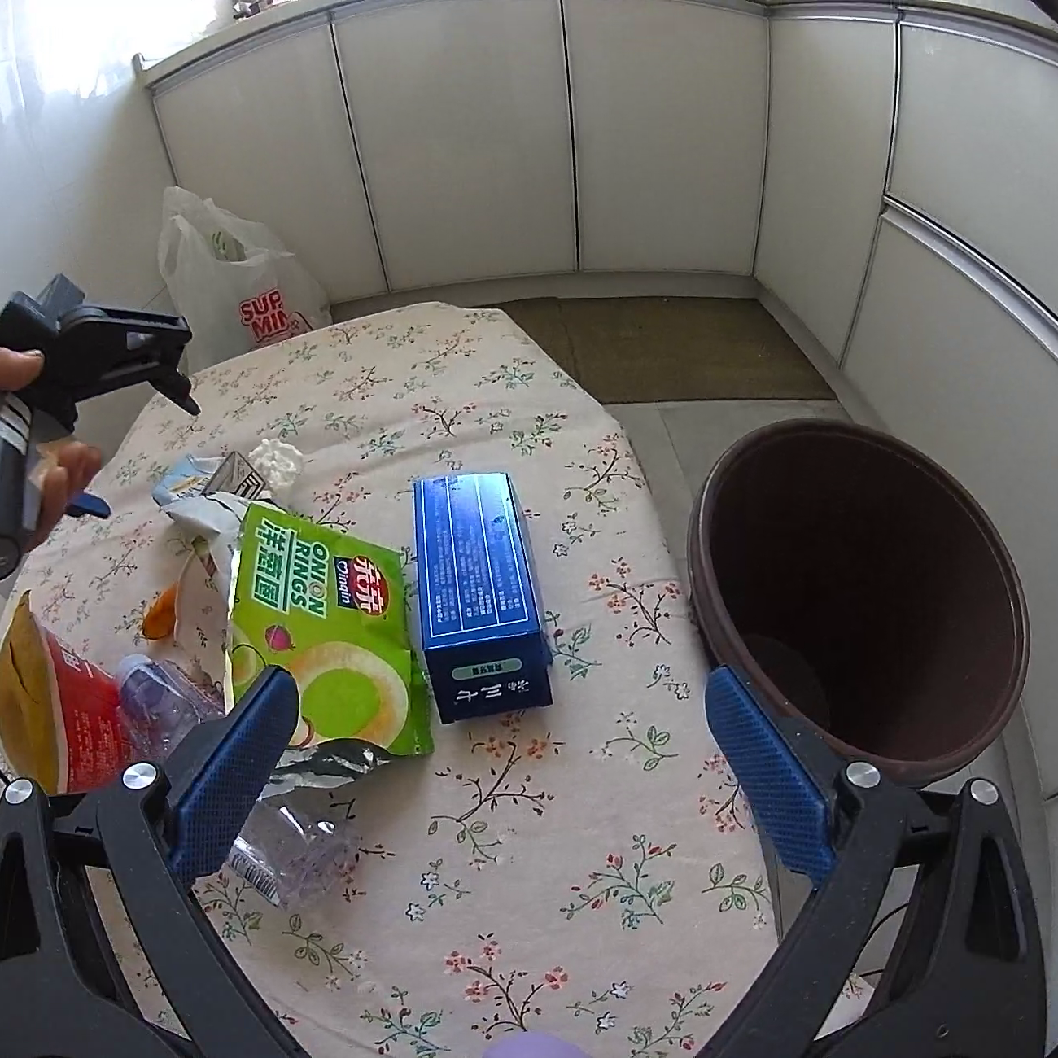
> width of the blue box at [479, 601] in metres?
0.057 m
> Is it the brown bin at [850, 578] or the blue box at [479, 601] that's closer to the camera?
the blue box
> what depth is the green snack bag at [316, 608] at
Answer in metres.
0.233 m
